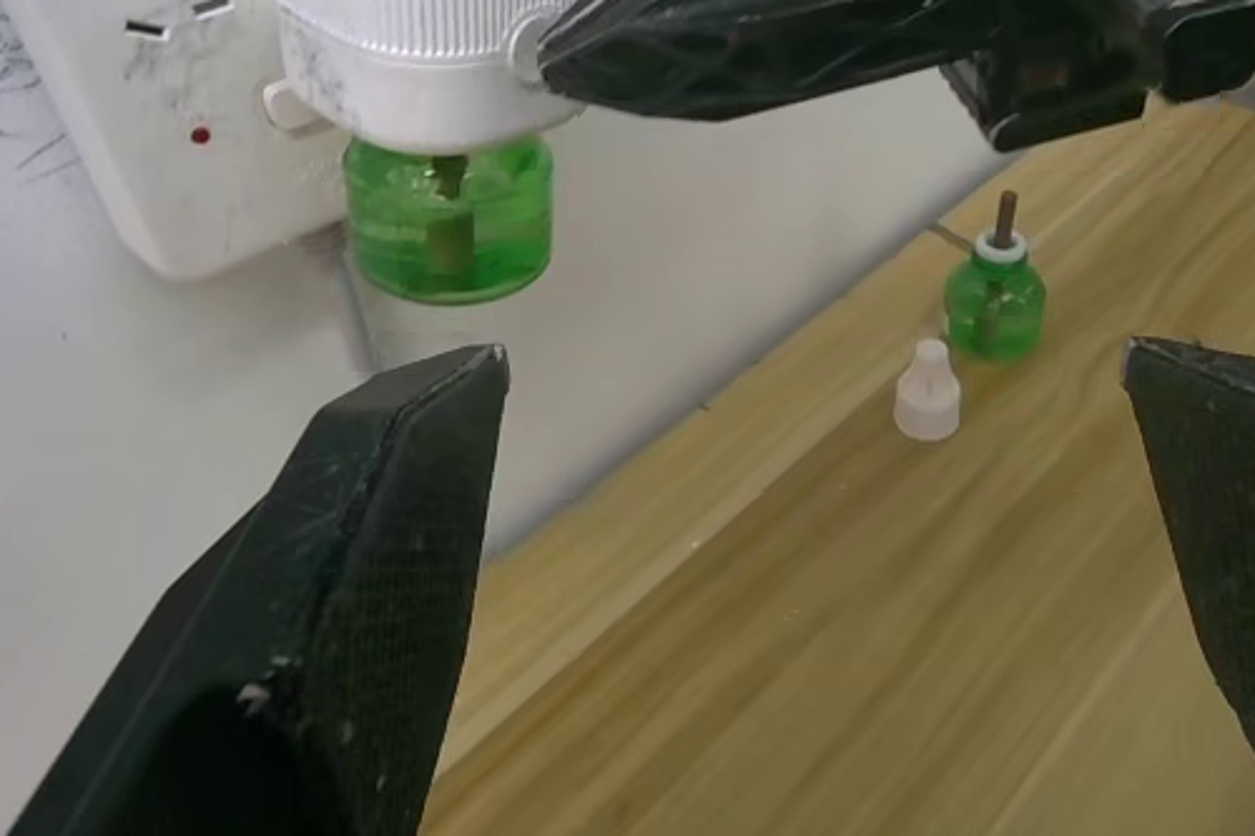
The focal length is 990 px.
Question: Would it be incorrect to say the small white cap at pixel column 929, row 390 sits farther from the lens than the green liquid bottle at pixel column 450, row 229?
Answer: no

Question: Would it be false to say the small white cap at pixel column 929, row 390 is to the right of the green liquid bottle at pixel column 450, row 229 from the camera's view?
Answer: no

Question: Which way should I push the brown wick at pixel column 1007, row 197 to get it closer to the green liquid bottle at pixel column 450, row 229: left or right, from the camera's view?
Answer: left

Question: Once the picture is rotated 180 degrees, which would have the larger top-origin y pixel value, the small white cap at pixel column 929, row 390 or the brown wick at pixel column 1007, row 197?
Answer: the brown wick

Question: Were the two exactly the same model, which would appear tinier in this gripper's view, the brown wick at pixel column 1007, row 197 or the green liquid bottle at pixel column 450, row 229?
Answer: the brown wick

